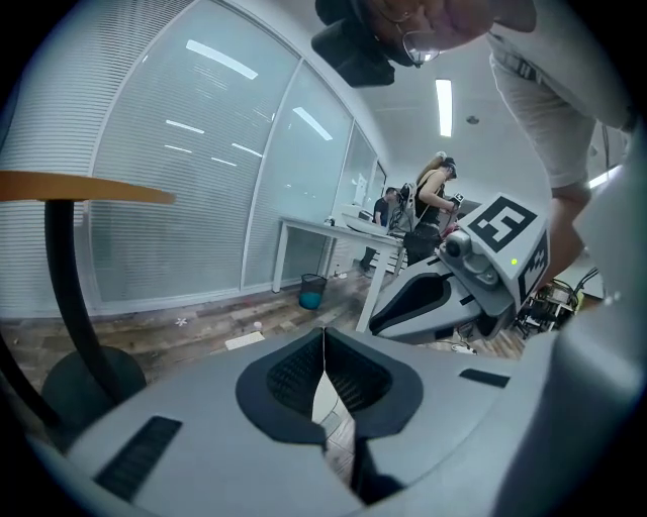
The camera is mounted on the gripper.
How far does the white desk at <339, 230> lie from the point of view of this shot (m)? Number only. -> 1.01
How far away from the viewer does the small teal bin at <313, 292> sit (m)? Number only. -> 1.36
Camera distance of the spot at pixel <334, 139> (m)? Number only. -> 1.57
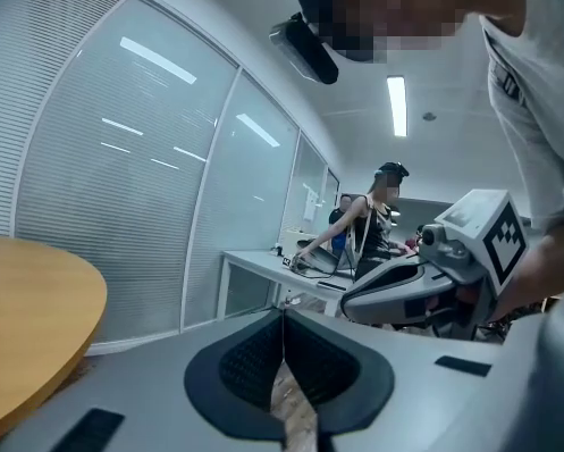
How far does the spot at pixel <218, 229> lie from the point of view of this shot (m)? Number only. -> 1.37
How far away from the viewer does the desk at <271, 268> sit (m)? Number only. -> 1.13
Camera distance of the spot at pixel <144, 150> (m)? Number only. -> 0.82
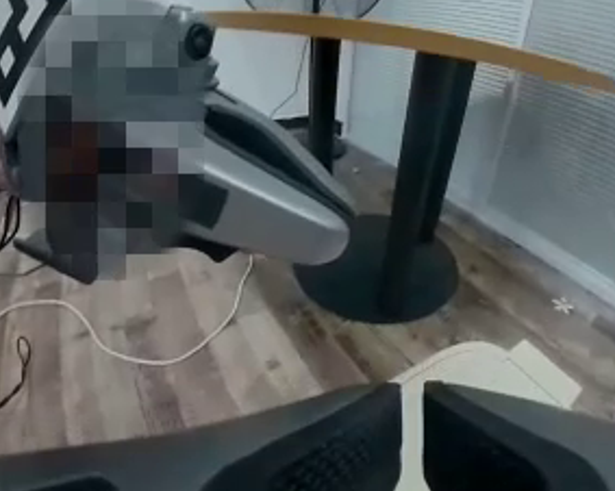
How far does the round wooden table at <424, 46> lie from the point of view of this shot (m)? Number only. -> 0.31
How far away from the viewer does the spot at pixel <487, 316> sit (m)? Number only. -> 0.89
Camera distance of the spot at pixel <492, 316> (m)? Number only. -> 0.89
